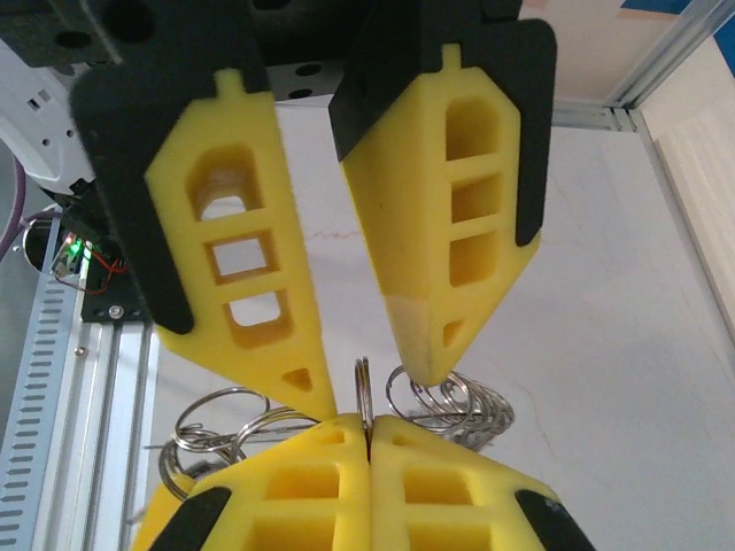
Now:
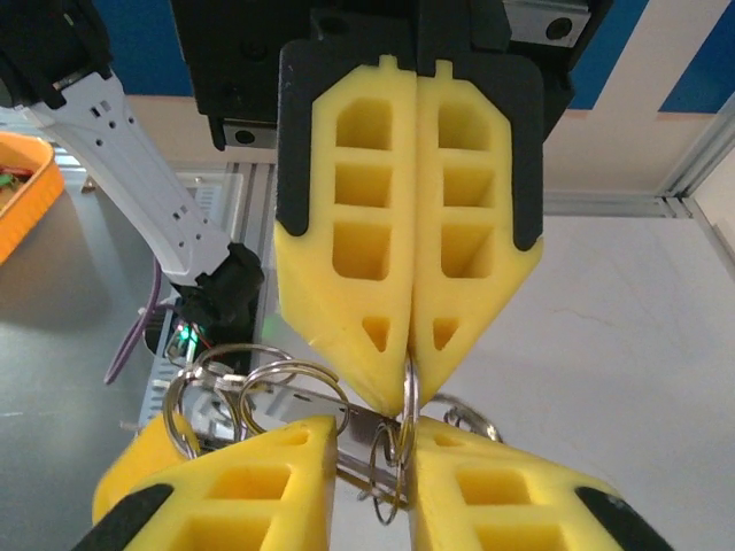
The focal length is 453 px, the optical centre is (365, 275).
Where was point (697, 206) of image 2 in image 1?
[643, 119]
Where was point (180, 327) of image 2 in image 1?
[69, 240]
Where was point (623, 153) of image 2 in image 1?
[577, 54]
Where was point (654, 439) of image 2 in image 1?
[571, 355]
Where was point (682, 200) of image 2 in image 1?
[629, 112]
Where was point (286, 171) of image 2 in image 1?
moved
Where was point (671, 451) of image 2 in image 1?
[585, 366]
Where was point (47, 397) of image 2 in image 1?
out of view
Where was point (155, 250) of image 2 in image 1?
[12, 147]
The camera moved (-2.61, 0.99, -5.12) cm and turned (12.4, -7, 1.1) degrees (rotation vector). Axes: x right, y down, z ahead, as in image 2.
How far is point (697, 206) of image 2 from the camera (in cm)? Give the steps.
Same point in image 1: (643, 119)
Lens distortion: small
With the camera's turn undone = (643, 119) rotated by (-12.4, 7, -1.1) degrees = (706, 208)
Disparity in x = 706 − 697 = 9 px, too small to triangulate
Estimated depth ≈ 79.8 cm
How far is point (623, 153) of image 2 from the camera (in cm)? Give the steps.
Same point in image 1: (577, 54)
Lens distortion: small
With the camera's turn undone = (577, 54) rotated by (-12.4, 7, -1.1) degrees = (625, 151)
Disparity in x = 625 − 623 = 2 px, too small to triangulate
Estimated depth ≈ 77.5 cm
